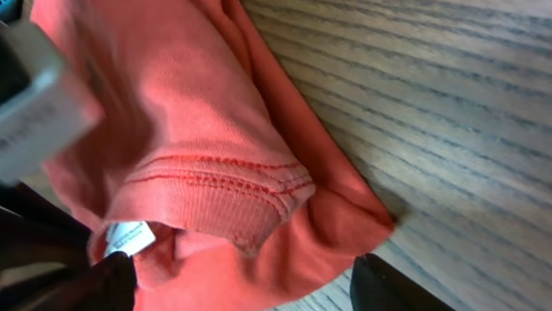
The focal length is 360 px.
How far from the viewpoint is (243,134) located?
0.407 feet

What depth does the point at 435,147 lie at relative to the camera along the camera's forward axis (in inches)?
5.45

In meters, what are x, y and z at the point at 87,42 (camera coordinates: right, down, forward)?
(-0.093, -0.055, 0.166)

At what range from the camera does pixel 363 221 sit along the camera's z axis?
5.86 inches

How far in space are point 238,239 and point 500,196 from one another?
90mm

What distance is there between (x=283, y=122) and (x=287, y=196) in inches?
2.12

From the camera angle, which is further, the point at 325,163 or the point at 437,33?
the point at 325,163

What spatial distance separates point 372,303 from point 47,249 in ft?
0.437

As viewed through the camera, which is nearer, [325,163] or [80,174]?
[325,163]

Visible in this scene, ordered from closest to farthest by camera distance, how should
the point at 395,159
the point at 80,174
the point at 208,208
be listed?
1. the point at 208,208
2. the point at 395,159
3. the point at 80,174

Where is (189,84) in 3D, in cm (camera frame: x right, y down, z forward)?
(-3.2, -2.6, 13.0)

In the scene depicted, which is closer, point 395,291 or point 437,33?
point 395,291

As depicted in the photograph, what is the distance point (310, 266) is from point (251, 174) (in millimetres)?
57

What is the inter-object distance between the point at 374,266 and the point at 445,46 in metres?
0.089

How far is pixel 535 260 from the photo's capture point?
12.6 centimetres

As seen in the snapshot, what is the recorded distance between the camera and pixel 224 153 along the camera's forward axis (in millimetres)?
122

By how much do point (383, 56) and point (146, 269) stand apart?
0.444 feet

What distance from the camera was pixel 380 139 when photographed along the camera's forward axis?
0.488 feet

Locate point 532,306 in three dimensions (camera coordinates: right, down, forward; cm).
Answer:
(8.3, 4.9, 12.7)

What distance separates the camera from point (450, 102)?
135mm

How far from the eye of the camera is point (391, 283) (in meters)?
0.077

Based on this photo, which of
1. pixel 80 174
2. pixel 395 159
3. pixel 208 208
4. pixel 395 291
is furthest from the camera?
pixel 80 174

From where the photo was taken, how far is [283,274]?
0.155m
